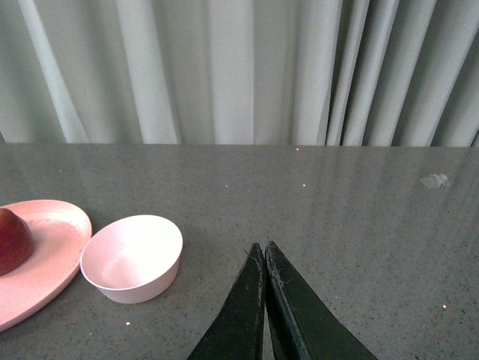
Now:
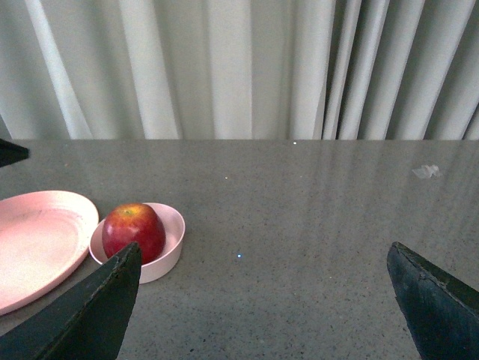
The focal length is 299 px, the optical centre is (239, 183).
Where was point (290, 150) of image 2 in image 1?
[292, 156]
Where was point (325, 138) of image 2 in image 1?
[329, 144]
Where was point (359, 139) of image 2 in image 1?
[364, 145]
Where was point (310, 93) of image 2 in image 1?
[314, 98]
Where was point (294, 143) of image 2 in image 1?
[297, 149]
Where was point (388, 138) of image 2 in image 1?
[394, 144]
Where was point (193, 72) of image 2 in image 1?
[193, 75]
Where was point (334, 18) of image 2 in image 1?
[340, 20]
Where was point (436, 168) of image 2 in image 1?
[445, 177]
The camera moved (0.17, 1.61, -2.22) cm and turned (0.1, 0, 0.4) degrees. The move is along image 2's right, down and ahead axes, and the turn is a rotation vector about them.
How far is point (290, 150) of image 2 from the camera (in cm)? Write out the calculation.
In image 1: (292, 156)
Lens distortion: small
Corrected for the turn = (292, 156) rotated by (-0.1, 0, -0.4) degrees = (292, 156)
Disparity in y = 156 - 150 = 6 px, too small to triangulate
Estimated depth: about 67.7 cm
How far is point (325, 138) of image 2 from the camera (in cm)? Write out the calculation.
In image 1: (329, 144)
Lens distortion: small
Corrected for the turn = (329, 144) rotated by (-0.1, 0, -0.4) degrees = (329, 144)
Disparity in y = 144 - 138 = 6 px, too small to triangulate
Estimated depth: about 71.2 cm
